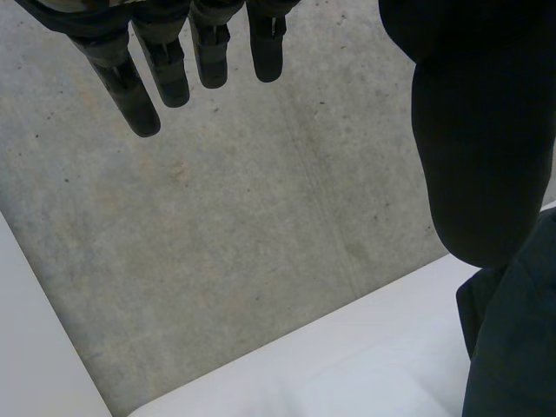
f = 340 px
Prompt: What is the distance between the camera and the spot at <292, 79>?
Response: About 0.694 m.

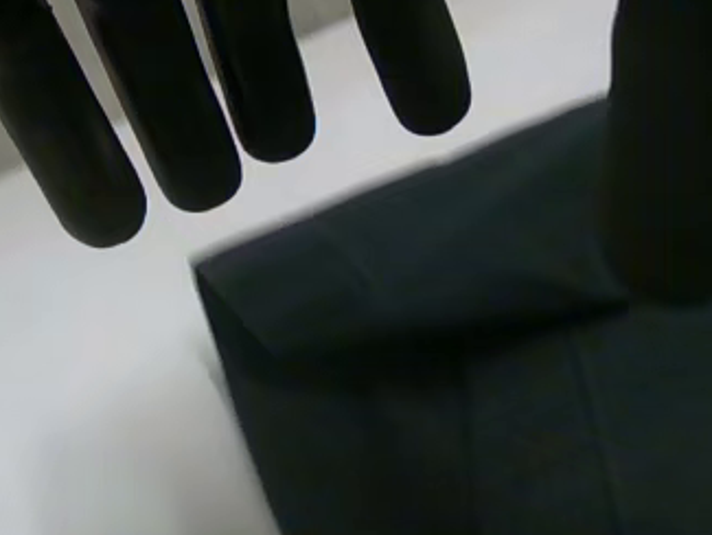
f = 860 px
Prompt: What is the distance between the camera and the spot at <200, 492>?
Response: About 0.346 m.

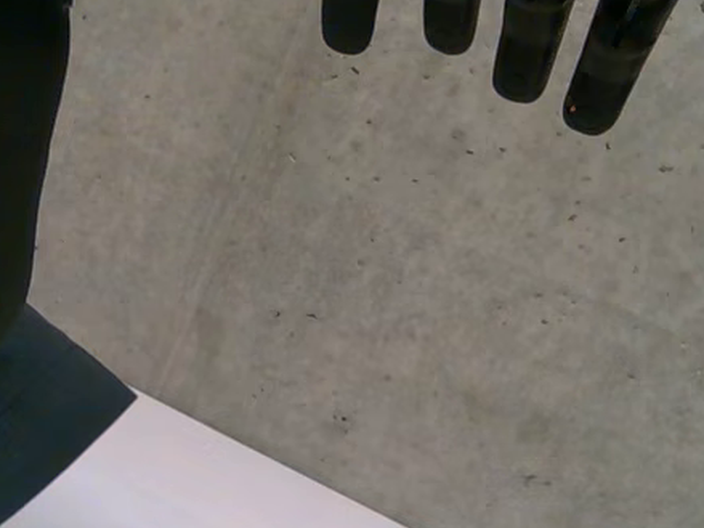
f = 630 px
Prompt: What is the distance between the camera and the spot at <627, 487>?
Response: About 0.642 m.

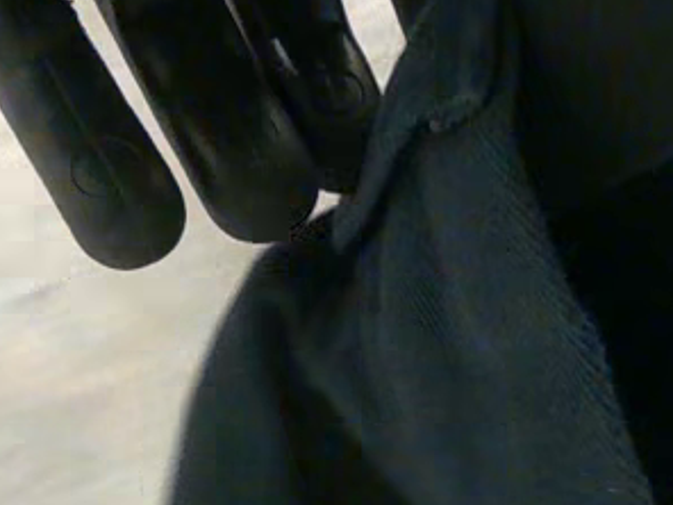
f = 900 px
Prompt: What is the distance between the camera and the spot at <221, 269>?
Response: About 0.625 m.

